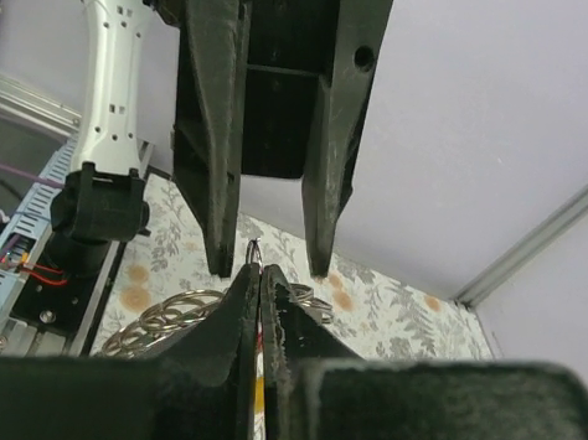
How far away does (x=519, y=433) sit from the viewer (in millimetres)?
32

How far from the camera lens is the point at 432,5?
0.69m

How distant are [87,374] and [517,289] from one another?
3.472ft

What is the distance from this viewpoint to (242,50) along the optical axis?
6.68 inches

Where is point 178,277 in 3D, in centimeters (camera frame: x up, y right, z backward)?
(-7.6, -15.6, -64.5)

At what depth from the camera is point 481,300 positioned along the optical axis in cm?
104.8

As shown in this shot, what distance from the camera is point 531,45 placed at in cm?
73.1

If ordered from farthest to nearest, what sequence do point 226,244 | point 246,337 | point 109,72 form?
point 109,72
point 226,244
point 246,337

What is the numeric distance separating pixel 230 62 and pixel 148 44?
0.61 m

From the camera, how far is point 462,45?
0.73 meters

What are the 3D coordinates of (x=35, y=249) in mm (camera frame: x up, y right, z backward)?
(-35, -303, -550)

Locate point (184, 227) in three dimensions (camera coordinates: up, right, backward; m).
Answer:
(-0.011, -0.164, -0.718)

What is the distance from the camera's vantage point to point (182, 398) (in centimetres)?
3.5

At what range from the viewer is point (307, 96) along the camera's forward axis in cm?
20.2

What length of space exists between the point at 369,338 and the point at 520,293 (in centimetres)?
38.2

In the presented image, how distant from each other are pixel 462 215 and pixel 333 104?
820 mm

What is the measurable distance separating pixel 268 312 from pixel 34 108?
0.76 m

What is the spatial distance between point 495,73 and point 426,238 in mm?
340

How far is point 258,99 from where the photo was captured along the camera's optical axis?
20.0 centimetres

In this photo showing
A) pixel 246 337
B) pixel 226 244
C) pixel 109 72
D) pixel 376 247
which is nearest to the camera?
pixel 246 337

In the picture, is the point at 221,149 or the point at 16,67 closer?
the point at 221,149

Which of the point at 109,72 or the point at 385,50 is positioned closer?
the point at 109,72

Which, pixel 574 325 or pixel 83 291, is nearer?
pixel 83 291
